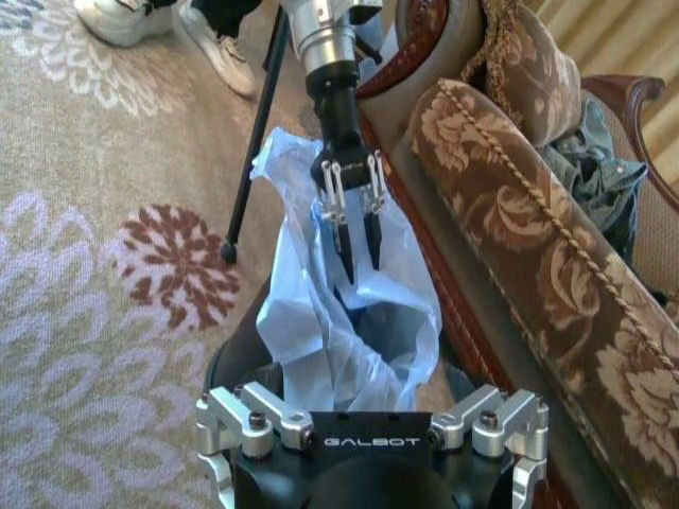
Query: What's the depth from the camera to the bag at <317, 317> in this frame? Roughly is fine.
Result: 367 mm.
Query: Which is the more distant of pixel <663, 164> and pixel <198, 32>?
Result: Pixel <663, 164>.
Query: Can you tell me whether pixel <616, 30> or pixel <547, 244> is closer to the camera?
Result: Pixel <547, 244>.
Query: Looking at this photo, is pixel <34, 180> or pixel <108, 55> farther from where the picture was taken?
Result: Pixel <108, 55>.
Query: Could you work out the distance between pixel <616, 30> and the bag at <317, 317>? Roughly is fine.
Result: 2636 mm.
